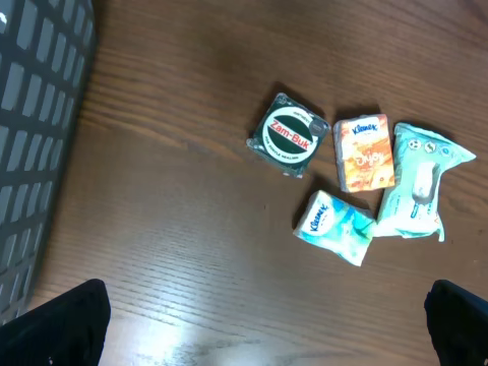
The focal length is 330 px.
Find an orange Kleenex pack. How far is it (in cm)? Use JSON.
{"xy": [362, 140], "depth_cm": 32.8}
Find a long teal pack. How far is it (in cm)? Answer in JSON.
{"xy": [428, 154], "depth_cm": 33.5}
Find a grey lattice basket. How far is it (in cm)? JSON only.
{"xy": [16, 44], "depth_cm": 17.8}
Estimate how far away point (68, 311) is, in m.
0.080
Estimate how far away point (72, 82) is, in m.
0.270
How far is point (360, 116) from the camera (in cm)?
35.9
